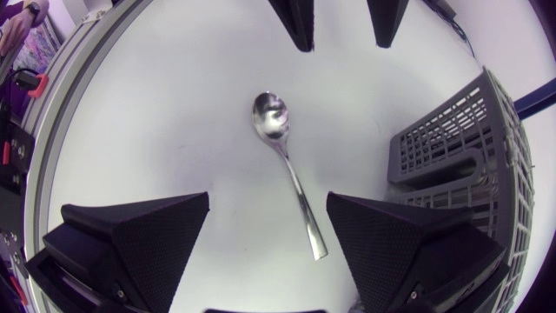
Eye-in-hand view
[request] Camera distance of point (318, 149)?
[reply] 6.0 inches
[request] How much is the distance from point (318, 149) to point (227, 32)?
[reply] 6.0 inches
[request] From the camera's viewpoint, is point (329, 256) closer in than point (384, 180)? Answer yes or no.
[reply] Yes
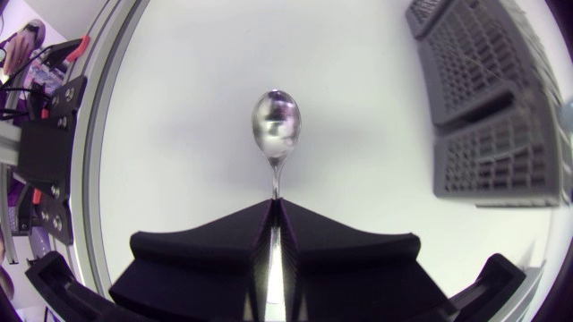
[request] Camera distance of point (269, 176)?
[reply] 5.5 inches
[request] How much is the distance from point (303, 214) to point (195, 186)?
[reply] 3.7 inches
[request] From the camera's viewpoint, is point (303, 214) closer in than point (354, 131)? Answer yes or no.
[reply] Yes
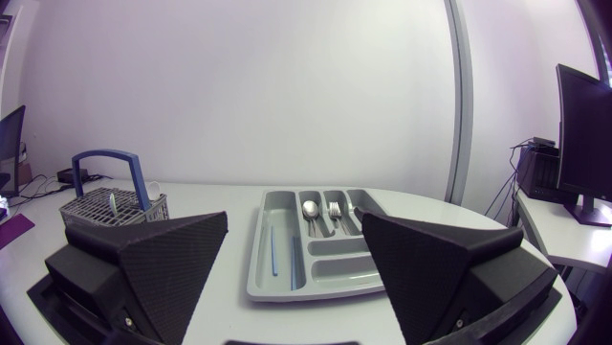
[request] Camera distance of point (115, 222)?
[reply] 8.9 inches
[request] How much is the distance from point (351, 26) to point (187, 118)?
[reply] 28.2 inches
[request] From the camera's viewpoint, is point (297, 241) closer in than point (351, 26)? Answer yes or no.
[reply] Yes
